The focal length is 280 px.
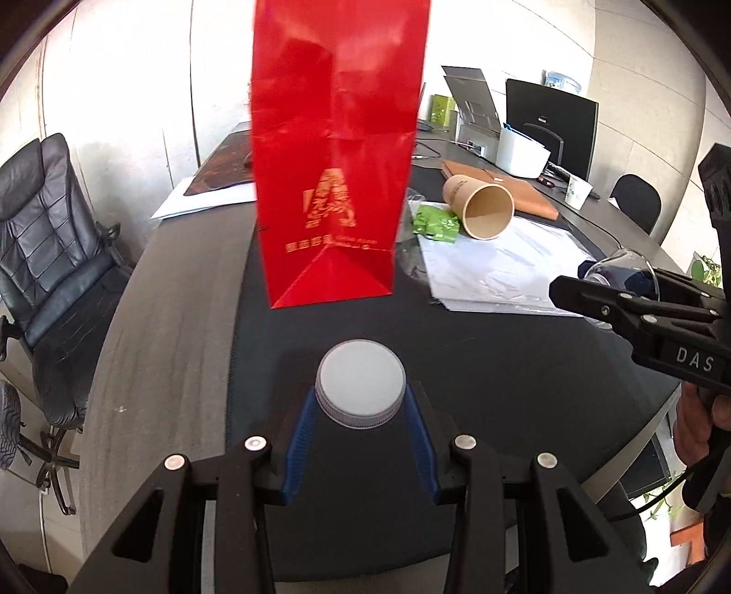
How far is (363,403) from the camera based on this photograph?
109 mm

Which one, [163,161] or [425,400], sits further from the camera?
[163,161]

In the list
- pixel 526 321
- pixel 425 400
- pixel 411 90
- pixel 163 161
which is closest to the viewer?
pixel 425 400

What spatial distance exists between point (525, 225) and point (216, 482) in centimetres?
46.6

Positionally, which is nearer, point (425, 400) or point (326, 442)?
point (425, 400)

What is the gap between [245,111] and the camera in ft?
3.32

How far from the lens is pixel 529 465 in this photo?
6.7 centimetres

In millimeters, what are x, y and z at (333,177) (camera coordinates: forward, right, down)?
(164, -17, -89)

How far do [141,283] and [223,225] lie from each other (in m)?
0.13

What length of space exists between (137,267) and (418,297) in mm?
328

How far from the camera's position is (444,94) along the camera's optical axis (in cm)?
114.1

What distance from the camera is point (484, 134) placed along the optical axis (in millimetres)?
664

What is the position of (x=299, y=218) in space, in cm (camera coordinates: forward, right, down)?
(17.7, -4.0, -6.6)

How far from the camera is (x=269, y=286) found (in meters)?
0.21

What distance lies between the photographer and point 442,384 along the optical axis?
0.616 ft

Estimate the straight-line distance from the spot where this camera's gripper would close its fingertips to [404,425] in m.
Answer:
0.06

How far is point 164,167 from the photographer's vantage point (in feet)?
3.47

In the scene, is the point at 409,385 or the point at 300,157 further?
the point at 300,157

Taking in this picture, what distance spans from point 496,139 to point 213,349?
2.792ft

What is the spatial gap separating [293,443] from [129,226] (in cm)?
186.0

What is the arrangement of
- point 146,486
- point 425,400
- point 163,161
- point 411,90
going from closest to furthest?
point 146,486 → point 425,400 → point 411,90 → point 163,161

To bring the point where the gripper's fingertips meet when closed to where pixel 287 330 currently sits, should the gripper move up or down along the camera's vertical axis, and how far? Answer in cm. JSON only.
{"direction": "up", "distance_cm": 2.4}

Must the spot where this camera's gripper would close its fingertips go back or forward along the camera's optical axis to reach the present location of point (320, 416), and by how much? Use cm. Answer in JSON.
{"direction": "forward", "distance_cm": 3.7}

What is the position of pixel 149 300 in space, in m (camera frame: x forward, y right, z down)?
(0.226, -0.213, -0.016)

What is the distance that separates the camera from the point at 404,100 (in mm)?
132

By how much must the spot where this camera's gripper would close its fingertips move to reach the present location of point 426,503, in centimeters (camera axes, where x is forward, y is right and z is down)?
(0.2, 3.8, 7.3)

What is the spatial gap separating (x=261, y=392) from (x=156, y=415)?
0.09 m
